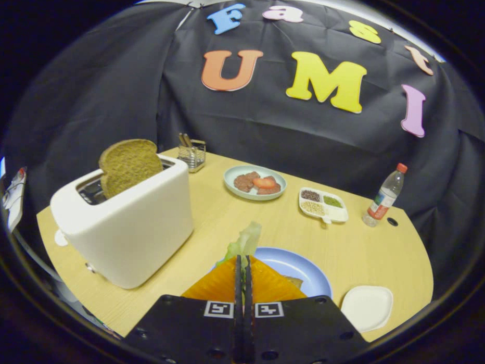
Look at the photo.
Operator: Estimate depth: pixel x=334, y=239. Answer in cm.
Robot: Depth: 34.7 cm.
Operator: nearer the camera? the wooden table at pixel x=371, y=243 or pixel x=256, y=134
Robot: The wooden table at pixel x=371, y=243, it seems.
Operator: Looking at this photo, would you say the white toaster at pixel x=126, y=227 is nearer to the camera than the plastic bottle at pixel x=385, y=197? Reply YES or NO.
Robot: YES.
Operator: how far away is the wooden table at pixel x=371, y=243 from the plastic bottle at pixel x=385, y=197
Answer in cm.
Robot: About 15.9 cm.
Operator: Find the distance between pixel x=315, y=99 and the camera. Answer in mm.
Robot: Depth: 606 mm.
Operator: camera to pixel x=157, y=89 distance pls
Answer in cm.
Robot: About 73.1 cm from the camera.
